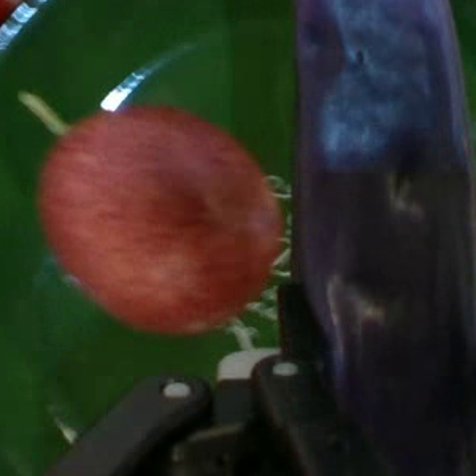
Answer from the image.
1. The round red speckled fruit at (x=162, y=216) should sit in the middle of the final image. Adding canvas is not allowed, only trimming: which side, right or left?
right
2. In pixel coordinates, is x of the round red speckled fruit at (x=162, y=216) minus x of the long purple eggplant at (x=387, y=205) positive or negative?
negative
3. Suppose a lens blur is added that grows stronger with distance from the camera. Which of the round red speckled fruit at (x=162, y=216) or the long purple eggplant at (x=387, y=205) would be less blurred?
the long purple eggplant
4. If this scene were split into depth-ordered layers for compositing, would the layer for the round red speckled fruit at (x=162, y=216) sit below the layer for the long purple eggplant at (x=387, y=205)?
yes
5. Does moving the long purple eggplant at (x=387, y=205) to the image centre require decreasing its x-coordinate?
yes
